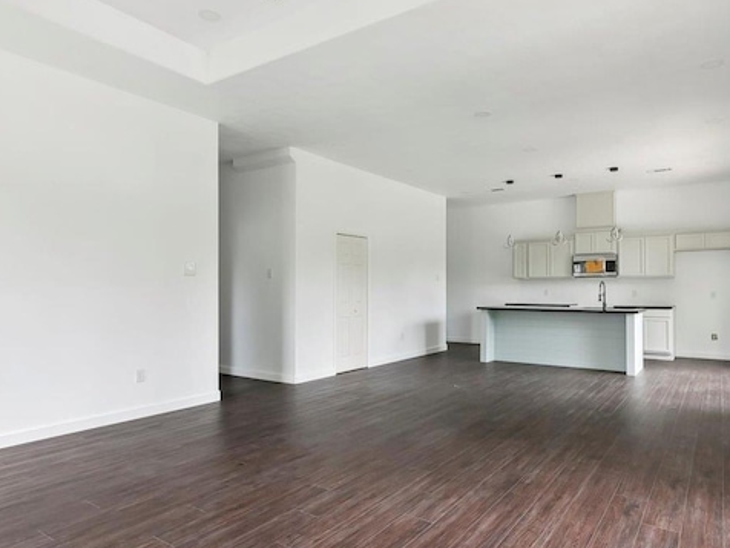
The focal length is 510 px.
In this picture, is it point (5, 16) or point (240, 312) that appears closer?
point (5, 16)

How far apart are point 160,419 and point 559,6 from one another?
4.60 meters

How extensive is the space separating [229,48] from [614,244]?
7.30 meters

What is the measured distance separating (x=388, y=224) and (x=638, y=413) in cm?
467

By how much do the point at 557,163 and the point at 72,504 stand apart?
265 inches

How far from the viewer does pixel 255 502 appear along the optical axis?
291 centimetres

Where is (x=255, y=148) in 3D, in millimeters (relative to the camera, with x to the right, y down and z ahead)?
(-1380, -1592, 6587)

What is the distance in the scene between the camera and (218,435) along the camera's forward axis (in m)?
4.27

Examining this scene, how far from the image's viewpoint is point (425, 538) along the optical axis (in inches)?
97.0

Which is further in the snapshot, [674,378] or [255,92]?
[674,378]

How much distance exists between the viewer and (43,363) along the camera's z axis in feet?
13.6

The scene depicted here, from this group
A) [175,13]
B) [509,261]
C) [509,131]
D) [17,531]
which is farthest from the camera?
[509,261]

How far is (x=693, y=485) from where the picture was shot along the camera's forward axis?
3057 millimetres

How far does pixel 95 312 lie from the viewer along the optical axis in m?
4.51

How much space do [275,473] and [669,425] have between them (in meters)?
3.41

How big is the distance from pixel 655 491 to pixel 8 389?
4564 millimetres

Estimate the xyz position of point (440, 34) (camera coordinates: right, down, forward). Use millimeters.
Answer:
(536, -1670, 3600)

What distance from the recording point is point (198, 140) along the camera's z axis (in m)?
5.43

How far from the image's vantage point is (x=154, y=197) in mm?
5011

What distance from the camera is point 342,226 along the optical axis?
7.34 meters

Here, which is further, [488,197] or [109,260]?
[488,197]

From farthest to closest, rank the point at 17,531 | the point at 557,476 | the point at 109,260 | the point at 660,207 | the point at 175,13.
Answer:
1. the point at 660,207
2. the point at 109,260
3. the point at 175,13
4. the point at 557,476
5. the point at 17,531

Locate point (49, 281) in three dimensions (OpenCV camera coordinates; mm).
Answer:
(-2535, 65, 4222)
